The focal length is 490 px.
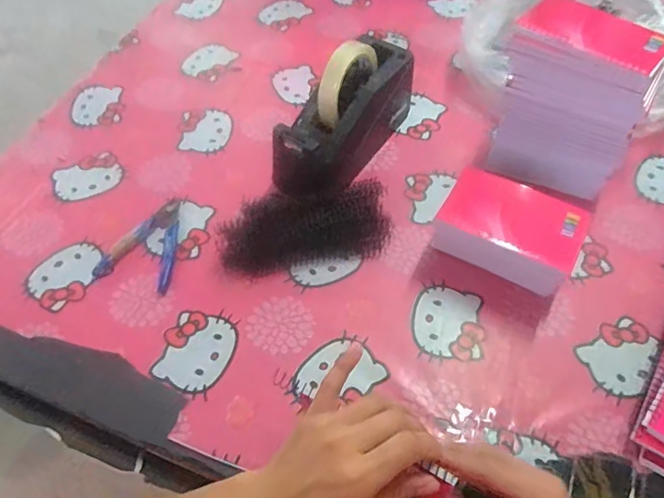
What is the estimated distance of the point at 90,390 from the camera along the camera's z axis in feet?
1.584

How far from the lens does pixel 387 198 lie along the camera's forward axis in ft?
1.900

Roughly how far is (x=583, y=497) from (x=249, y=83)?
2.123 ft

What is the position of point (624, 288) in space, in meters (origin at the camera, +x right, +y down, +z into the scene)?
(0.313, 0.042, 0.504)

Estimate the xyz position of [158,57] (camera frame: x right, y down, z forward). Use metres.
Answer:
(-0.262, -0.291, 0.765)

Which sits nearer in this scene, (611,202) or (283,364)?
(283,364)

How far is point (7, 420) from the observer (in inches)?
54.53

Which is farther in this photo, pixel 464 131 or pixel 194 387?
pixel 464 131

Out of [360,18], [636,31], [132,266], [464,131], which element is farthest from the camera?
[360,18]

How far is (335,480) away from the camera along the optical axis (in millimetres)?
306

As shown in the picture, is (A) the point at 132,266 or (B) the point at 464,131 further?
(B) the point at 464,131

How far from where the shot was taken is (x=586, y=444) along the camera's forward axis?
42.0 centimetres

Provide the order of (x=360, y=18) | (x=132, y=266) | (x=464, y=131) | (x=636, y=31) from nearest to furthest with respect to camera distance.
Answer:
(x=636, y=31), (x=132, y=266), (x=464, y=131), (x=360, y=18)

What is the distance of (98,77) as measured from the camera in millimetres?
738

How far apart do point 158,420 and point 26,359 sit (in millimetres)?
155

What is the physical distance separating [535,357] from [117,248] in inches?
18.24

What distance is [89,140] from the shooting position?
67.6 cm

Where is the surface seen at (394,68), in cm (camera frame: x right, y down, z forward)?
(7.5, -21.0, 57.2)

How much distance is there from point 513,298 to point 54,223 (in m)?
0.532

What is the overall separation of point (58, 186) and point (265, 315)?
326mm

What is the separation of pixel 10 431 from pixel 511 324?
4.786ft

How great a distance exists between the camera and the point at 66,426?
18.63 inches

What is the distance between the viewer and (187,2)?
858 mm
